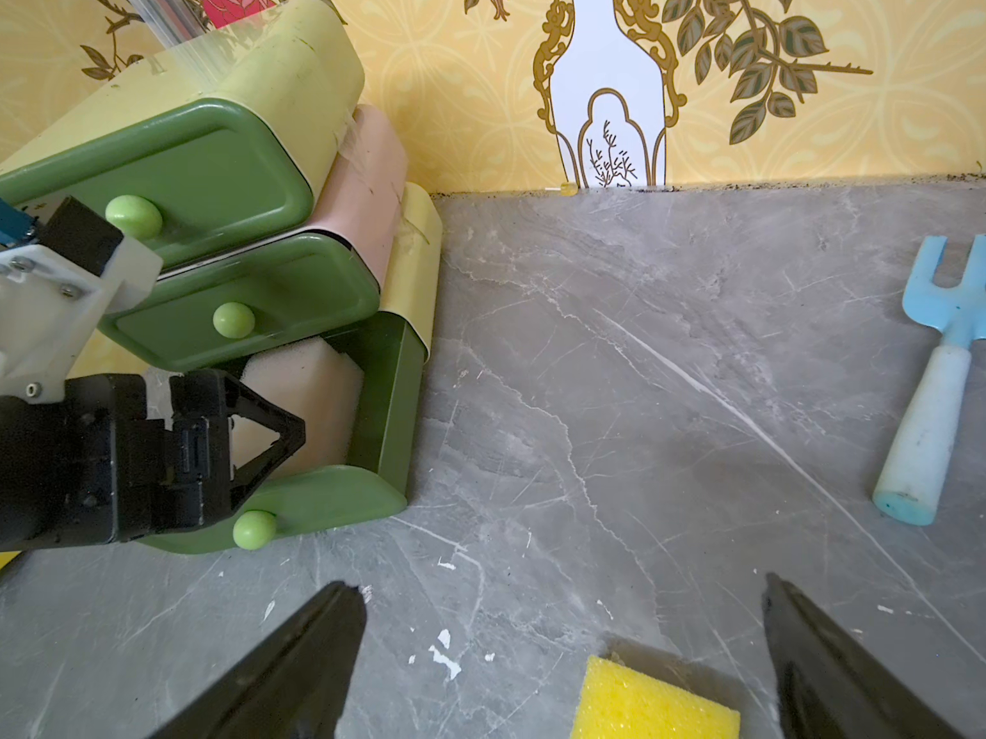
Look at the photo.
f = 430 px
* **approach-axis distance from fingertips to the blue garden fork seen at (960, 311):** 187 mm
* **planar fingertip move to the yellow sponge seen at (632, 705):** right: 37 mm; down: 136 mm
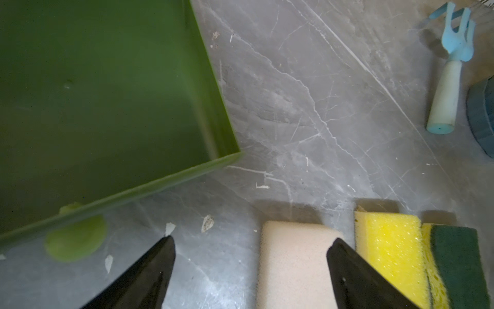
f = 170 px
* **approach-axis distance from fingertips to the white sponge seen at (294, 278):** 16 mm
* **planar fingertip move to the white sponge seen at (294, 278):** right: 36 mm; down: 58 mm
